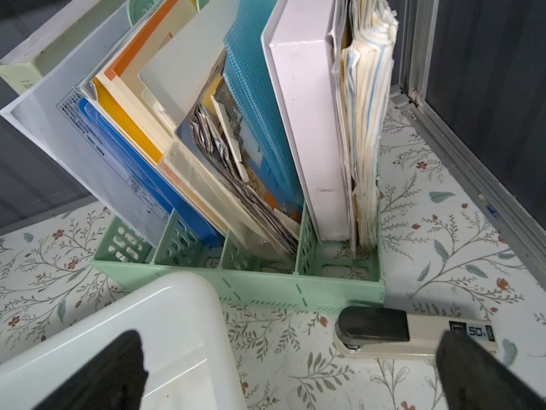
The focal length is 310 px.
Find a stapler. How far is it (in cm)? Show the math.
Position in the image: (375, 332)
Endpoints: (334, 331), (494, 335)
Span in pixels = √((494 - 334)² + (335 - 331)²) = 160 px
Actual span ≈ 15.0 cm
Depth = focal length × actual span / span in pixels = 310 × 15.0 / 160 = 29.1 cm
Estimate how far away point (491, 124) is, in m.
0.448
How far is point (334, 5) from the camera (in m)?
0.226
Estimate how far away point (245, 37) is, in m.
0.272
